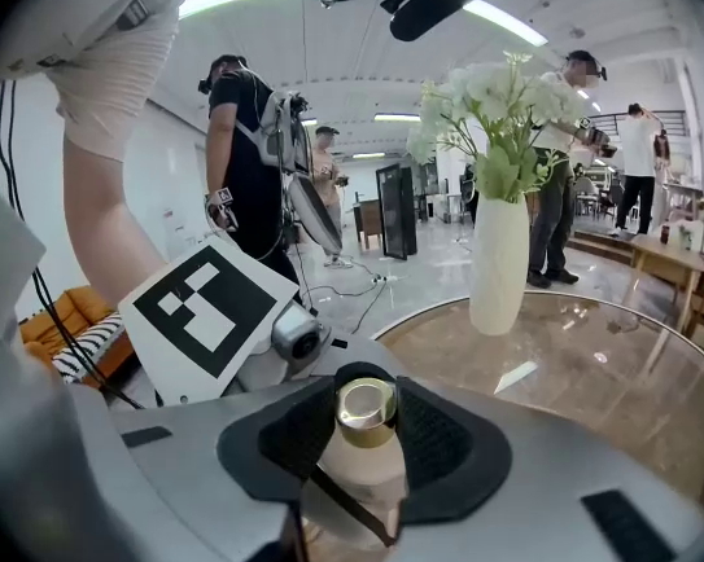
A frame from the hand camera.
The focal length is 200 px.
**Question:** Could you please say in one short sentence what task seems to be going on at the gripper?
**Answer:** The gripper seems to be holding or picking up a small container with a shiny gold top.

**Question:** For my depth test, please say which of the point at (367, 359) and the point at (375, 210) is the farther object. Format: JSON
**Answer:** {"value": "point at (375, 210)"}

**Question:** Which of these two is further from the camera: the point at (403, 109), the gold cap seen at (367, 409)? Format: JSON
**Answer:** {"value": "point at (403, 109)"}

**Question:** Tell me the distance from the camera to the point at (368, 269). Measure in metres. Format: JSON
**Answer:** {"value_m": 2.15}

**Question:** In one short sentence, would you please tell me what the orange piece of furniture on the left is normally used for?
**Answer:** It is a sofa, normally used for sitting and relaxing on.

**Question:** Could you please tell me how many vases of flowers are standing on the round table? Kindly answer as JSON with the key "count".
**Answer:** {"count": 1}

